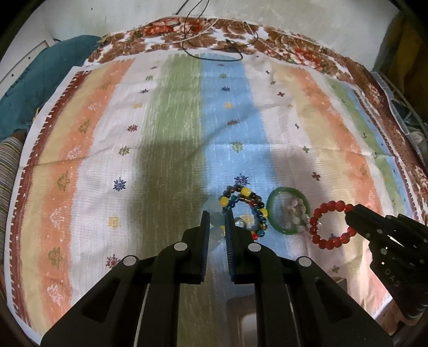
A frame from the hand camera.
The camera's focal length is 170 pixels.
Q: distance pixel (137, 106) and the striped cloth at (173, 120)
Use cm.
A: My estimate is 9.7 centimetres.
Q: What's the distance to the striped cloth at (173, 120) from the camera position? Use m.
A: 0.285 metres, roughly.
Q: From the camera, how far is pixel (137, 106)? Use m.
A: About 0.294 metres from the camera.
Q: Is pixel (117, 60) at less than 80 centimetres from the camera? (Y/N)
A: Y
